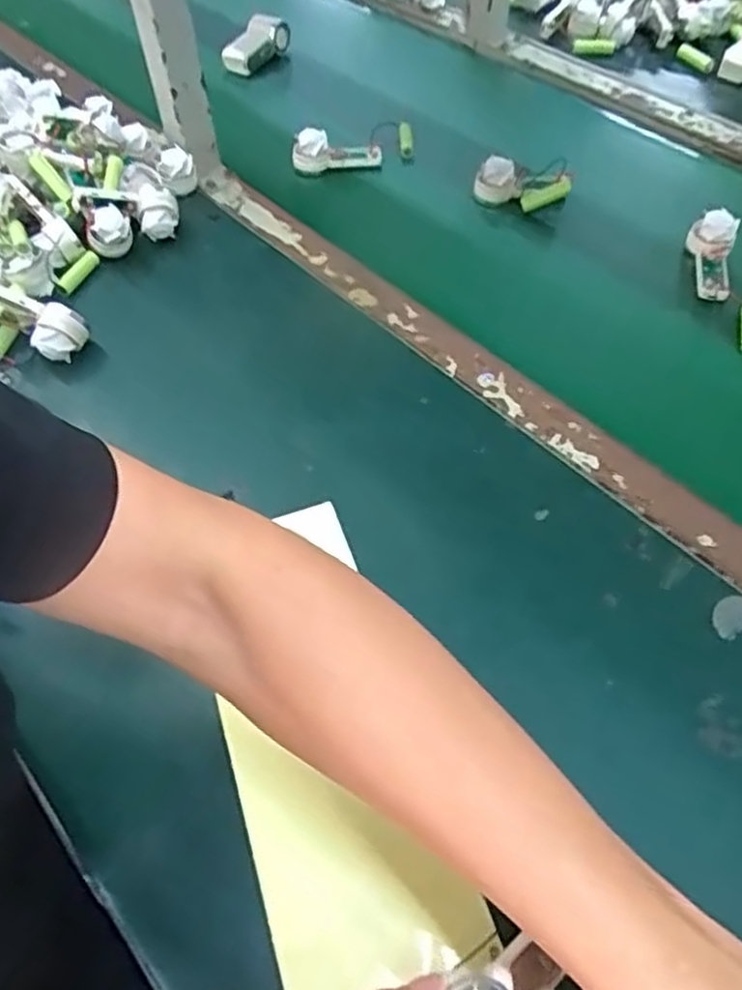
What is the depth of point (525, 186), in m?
0.73
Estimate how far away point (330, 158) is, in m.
0.78
